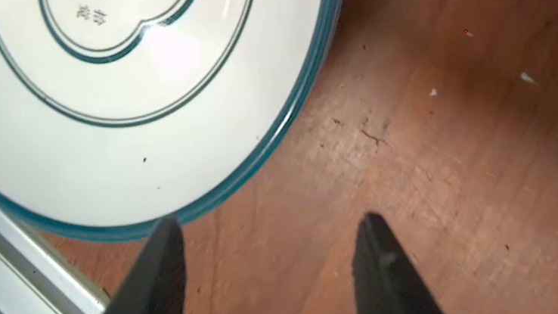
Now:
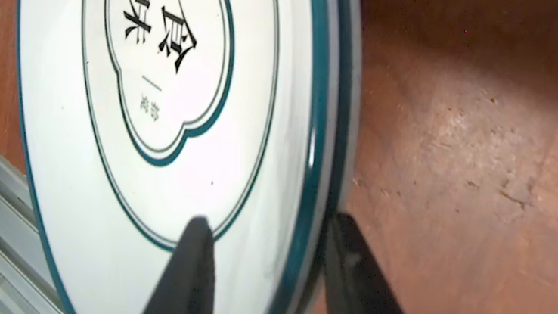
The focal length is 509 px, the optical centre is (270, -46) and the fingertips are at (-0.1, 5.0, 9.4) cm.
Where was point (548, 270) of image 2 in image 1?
[391, 200]
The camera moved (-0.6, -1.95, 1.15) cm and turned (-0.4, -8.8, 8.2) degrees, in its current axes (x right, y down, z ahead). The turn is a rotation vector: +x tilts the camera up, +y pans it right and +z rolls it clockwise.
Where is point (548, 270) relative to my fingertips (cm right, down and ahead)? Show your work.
Match in image 1: (391, 200)
Lens distortion: small
Without the rotation = (391, 200) rotated by (0.4, 8.8, -8.2) degrees = (513, 183)
Shift in y = 183 − 270 = -87 px
Pixels from centre = 183 − (-46) = 229 px
Depth = (focal length × move down − pixels from centre × move ahead) / shift = (509 × (-1.95) − 229 × 1.15) / (-87) = (-992.55 − 263.35) / (-87) = -1255.9 / (-87) = 14.4 cm
Right of the camera ≈ 7.9 cm
Down from the camera ≈ 8.4 cm
From the fingertips = (right, down, depth) − fingertips = (7.9, 8.4, 14.4) − (-0.1, 5.0, 9.4) = (8.0, 3.4, 5.0) cm
Would the fingertips close on that exact spot? no
